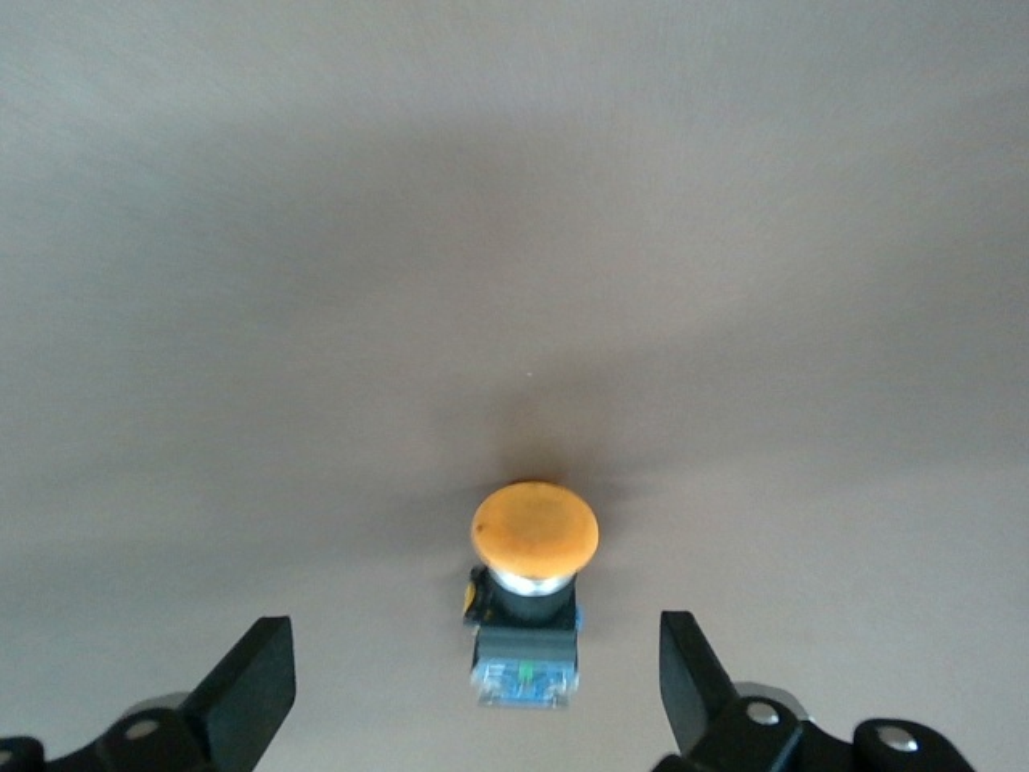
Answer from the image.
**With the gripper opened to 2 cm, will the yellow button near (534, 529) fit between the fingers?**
No.

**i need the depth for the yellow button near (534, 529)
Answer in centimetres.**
19 cm.

